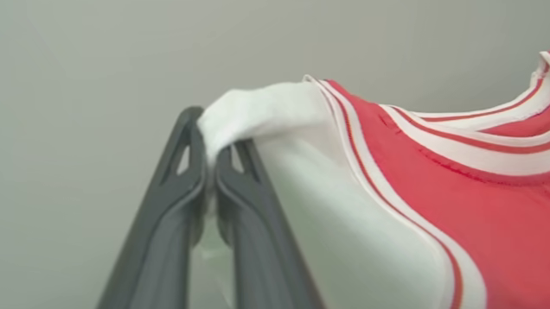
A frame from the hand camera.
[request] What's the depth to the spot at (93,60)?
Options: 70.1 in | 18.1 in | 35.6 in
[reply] 18.1 in
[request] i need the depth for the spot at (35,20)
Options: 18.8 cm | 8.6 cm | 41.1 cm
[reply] 41.1 cm
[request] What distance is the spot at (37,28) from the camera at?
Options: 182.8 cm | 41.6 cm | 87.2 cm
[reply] 41.6 cm
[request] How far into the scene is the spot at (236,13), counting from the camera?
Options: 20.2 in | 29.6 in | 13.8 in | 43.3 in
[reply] 20.2 in
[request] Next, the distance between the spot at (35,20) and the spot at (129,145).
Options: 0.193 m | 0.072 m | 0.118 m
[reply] 0.193 m
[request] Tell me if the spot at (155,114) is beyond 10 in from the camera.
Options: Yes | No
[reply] Yes
